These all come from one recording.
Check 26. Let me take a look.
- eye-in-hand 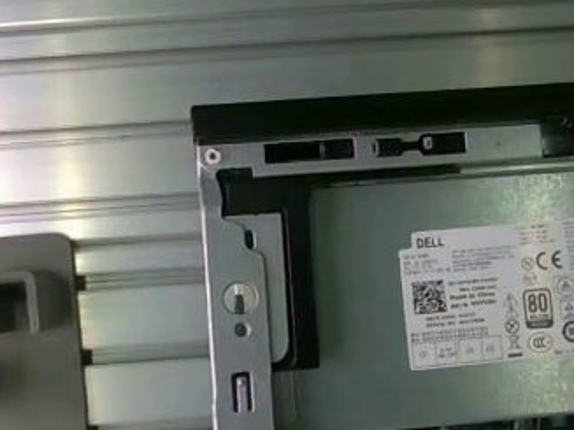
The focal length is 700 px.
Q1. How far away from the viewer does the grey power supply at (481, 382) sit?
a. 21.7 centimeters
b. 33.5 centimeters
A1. a

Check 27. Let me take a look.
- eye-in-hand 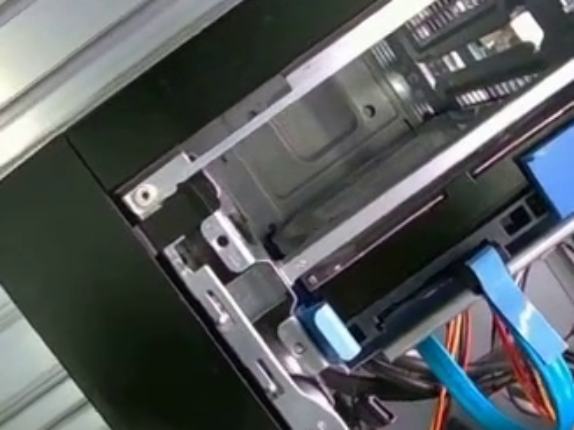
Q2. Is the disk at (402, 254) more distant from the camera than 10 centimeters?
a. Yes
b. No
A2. a

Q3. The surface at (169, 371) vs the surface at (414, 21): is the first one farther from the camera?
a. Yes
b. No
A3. b

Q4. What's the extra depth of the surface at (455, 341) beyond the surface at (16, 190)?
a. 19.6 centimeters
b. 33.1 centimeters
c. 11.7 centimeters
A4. c

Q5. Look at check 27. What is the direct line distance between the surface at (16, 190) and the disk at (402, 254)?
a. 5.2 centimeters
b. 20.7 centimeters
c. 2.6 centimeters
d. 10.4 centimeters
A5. d

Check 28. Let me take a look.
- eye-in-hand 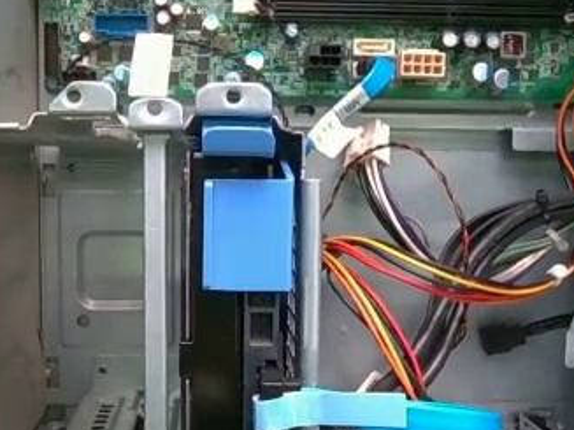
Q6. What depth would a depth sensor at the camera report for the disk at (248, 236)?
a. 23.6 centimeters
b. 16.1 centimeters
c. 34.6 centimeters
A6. b

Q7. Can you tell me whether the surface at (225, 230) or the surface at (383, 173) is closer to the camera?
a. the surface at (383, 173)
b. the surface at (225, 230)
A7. b

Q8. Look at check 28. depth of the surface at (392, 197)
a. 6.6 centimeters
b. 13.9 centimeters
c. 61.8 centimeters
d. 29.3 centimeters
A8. d

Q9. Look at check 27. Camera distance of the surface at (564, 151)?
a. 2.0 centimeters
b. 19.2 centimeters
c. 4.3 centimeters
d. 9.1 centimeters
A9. b

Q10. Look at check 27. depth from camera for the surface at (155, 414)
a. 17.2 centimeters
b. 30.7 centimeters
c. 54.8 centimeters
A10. a

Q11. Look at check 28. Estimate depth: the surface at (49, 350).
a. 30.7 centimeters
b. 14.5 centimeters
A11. a

